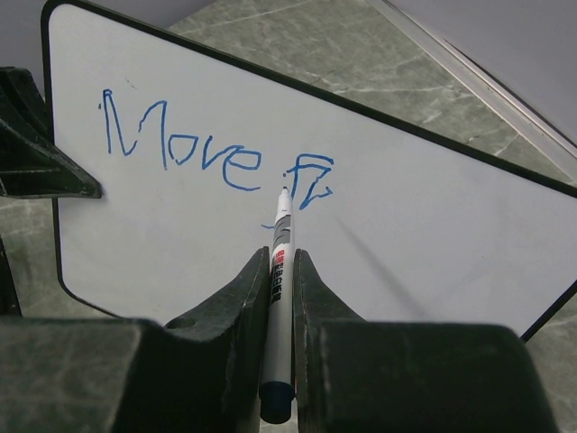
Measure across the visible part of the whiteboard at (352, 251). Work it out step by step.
Physical size ≈ 42.0 cm
Opposite edges: (55, 141), (542, 322)
Size in the image = sqrt((542 - 55)^2 + (322 - 141)^2) = 520 px
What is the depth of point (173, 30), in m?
0.652
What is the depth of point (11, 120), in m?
0.280
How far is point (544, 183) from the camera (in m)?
0.230
